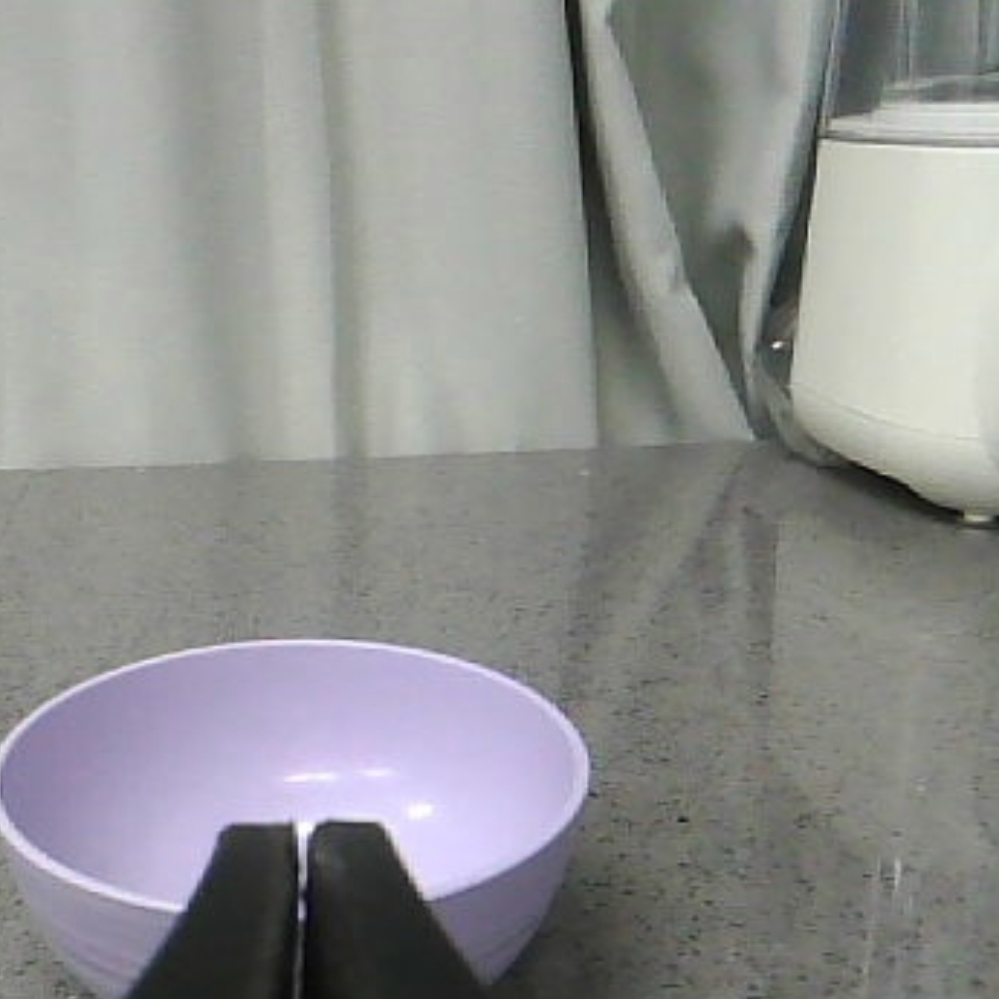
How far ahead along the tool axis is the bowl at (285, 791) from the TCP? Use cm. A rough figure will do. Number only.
23

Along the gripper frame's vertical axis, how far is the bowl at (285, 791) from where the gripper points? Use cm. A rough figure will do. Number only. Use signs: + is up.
-12

